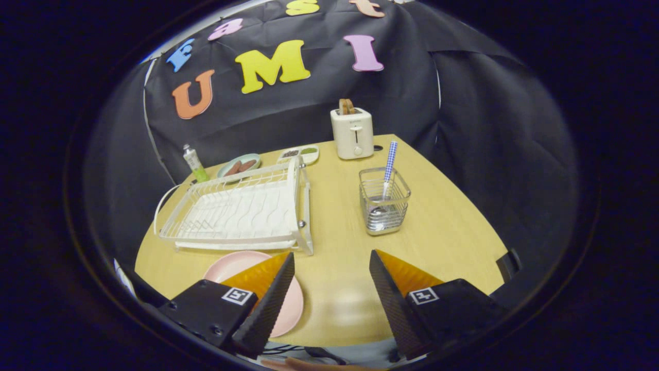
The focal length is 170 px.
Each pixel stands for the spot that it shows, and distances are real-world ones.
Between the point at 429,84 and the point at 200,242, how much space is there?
3.739 ft

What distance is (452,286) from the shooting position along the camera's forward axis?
6.0 cm

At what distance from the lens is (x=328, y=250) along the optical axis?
0.269m

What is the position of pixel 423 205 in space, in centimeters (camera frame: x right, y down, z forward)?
(19.7, 3.8, 32.6)

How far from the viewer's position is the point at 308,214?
0.332 metres

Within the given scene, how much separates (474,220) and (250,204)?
0.539 meters

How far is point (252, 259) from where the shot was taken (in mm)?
239

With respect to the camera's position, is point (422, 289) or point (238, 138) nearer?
point (422, 289)

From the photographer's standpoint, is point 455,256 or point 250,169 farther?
point 250,169

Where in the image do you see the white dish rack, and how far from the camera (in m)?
(242, 211), 0.371 m

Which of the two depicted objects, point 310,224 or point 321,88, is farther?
point 321,88

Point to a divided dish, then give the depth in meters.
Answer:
[311, 156], 0.570 meters

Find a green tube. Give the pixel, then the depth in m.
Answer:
(194,163), 0.485 m

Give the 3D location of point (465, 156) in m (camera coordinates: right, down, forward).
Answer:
(0.637, -0.185, 0.597)

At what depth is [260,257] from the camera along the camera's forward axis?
0.237 metres

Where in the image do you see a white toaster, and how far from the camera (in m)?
(352, 132), 0.459 m

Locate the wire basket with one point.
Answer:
(383, 207)

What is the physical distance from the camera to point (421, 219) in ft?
0.967

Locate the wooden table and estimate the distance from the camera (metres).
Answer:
(443, 226), 0.266 metres

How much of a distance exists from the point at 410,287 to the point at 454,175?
88.2 centimetres

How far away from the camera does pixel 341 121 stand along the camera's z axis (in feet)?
1.468

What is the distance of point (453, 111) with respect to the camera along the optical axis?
0.564 m

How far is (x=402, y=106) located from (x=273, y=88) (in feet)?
2.052
